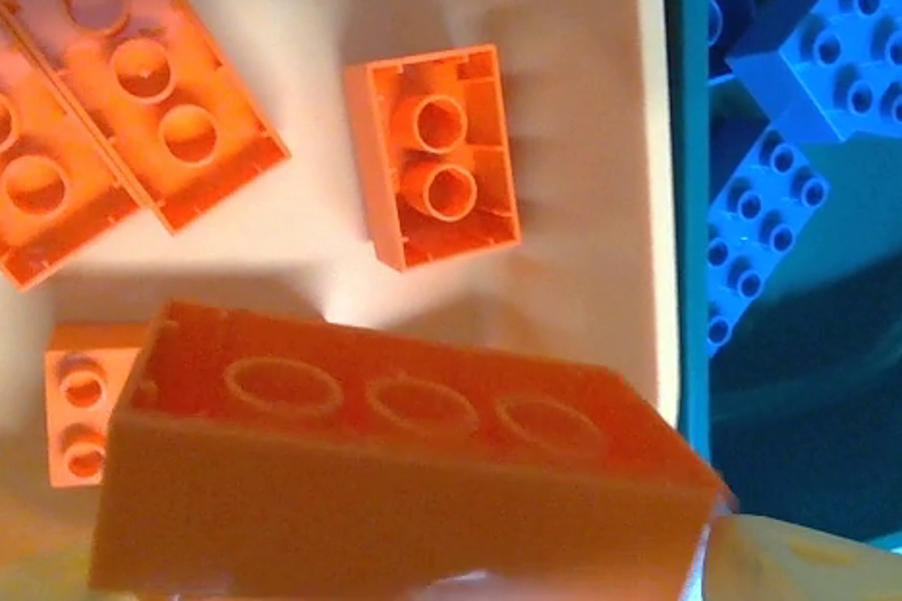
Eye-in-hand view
The gripper should point straight at the long orange brick near <385, 480>. How far must it move in each in-plane direction (mm)? Return JSON. Count right and up as positive.
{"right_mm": -6, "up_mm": 25}
I want to know the distance between the gripper fingertips and the small orange brick near <82, 397>. Report lengths in mm. Return JSON.
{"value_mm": 103}
